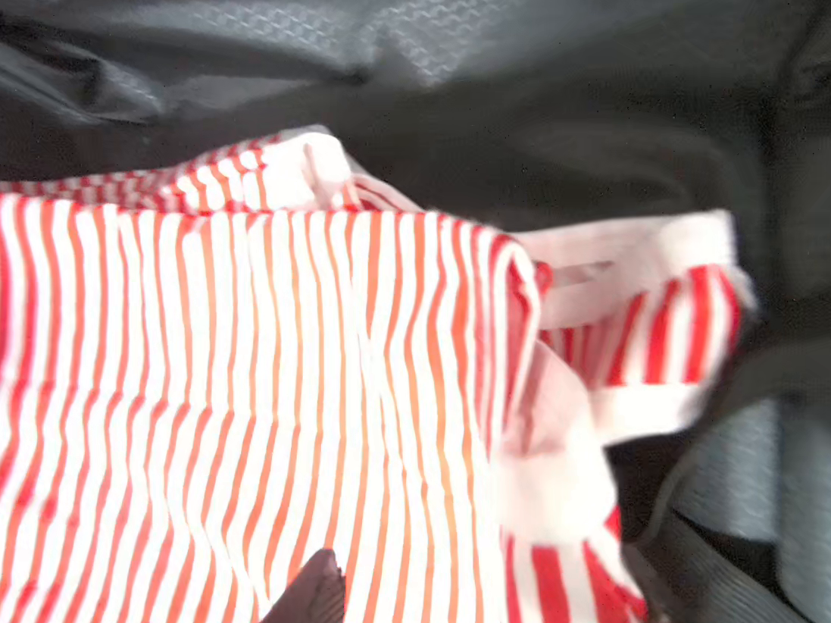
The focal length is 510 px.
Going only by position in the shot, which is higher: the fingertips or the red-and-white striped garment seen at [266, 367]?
The red-and-white striped garment seen at [266, 367] is higher in the shot.
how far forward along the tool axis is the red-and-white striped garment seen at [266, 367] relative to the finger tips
Around 0.08 m to go.
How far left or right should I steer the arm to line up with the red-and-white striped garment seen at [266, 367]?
Around 0.06 m left.
